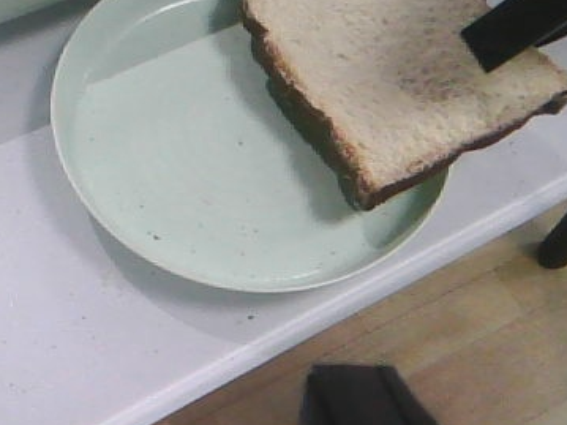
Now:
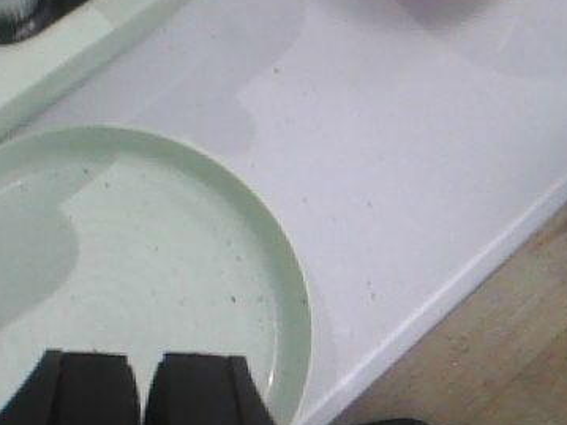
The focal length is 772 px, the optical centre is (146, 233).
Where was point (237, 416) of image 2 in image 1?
on the gripper
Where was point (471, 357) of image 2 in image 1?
out of view
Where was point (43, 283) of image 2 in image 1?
[204, 83]
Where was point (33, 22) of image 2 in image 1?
out of view
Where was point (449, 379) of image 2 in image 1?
out of view
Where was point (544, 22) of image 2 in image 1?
out of view
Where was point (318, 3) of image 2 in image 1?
out of view
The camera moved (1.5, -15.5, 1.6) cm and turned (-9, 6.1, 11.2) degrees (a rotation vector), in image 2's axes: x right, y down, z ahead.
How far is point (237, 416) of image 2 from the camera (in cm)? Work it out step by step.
Match in image 1: it moves with the camera, so can't triangulate
Estimated depth ≈ 9.8 cm
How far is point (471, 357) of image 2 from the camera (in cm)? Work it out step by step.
Match in image 1: out of view, so can't triangulate
Estimated depth ≈ 116.9 cm
